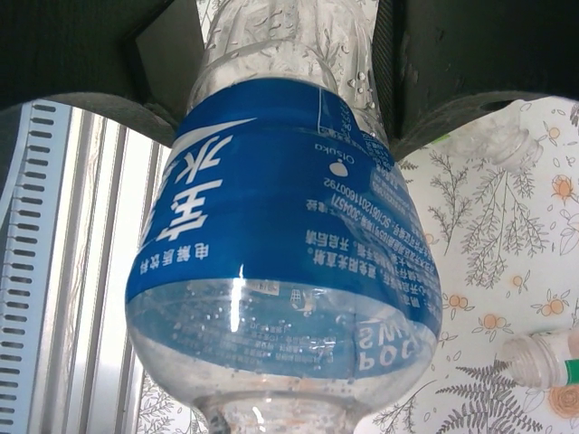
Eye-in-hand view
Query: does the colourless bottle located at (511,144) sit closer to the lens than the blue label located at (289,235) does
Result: No.
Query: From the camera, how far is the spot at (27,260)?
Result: 11.6 in.
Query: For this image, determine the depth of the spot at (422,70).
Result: 3.1 in.
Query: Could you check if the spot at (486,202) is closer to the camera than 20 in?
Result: Yes.
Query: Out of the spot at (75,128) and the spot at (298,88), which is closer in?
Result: The spot at (298,88).
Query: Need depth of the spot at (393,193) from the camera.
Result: 3.0 in.
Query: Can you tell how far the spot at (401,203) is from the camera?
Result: 3.0 in.
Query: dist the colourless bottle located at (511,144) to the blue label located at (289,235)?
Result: 12.5 in.
